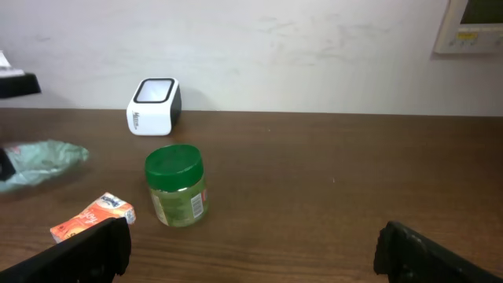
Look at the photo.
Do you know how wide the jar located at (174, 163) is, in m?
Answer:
Something like 0.060 m.
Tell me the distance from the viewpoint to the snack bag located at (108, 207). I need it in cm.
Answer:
I'd estimate 30.6 cm.
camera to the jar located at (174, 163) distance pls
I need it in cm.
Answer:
It's about 28.9 cm away.
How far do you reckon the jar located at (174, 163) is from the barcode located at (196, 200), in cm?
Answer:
They're about 5.3 cm apart.
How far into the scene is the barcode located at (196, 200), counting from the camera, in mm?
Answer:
I'd estimate 304 mm.
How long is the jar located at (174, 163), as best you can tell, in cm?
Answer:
10.0 cm.
